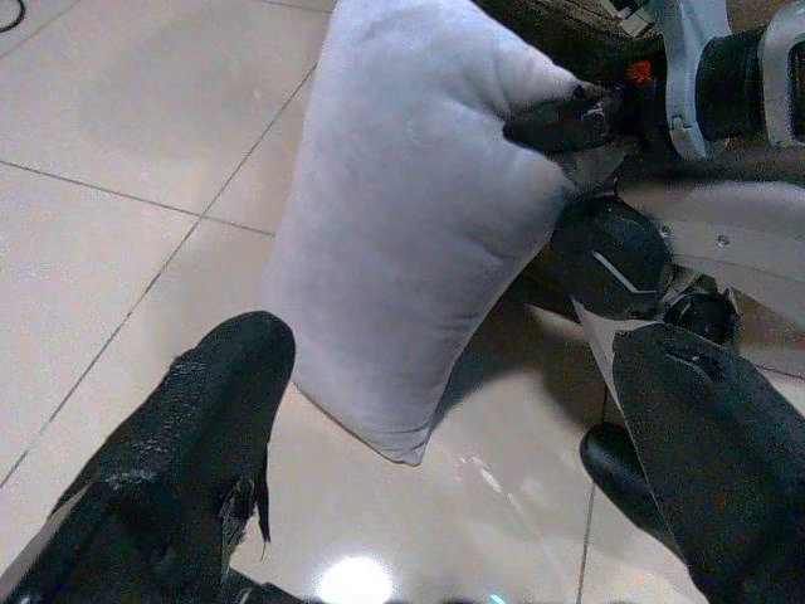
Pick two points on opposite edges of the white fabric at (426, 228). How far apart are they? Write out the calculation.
Physical span ≈ 21.4 cm
Edges: (292, 195), (534, 256)
Span in pixels = sqrt((534 - 292)^2 + (256 - 195)^2) = 250 px
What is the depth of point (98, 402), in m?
0.58
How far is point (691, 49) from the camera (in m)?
0.24
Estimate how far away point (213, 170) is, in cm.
77.3
